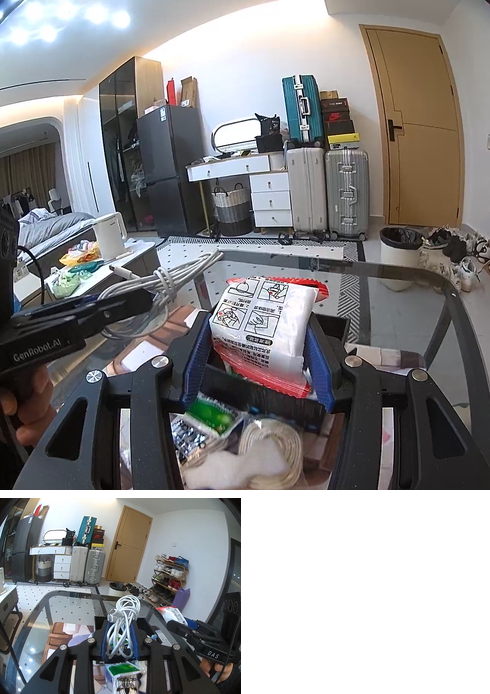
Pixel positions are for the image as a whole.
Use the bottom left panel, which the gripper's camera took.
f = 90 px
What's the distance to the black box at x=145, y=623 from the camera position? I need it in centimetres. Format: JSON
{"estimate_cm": 30.2}
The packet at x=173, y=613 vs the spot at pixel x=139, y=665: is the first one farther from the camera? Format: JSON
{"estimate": false}
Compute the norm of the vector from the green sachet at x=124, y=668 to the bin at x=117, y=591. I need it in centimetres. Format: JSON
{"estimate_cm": 109.4}
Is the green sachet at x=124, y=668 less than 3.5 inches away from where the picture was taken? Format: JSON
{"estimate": false}
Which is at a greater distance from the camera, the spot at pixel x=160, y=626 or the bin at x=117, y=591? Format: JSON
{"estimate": "bin at x=117, y=591"}
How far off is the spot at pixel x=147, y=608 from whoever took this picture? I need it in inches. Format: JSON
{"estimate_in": 23.9}
